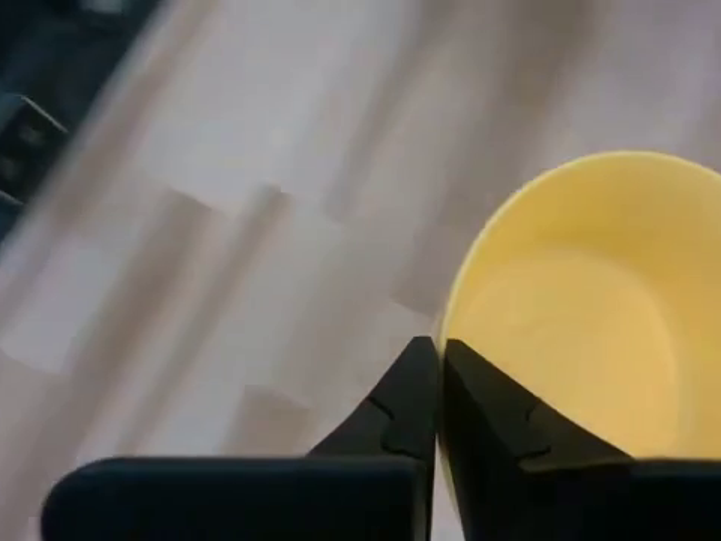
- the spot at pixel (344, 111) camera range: 28.0 centimeters
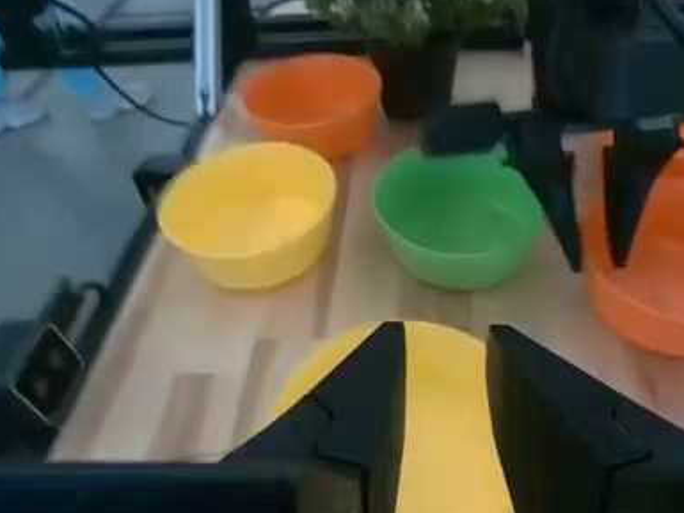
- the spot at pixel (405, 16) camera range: 39.4 centimeters
